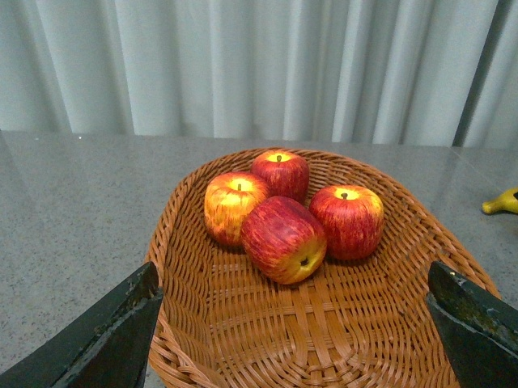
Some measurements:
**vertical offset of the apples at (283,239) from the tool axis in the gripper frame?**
down 8.5 centimeters

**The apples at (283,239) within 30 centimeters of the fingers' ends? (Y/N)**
Y

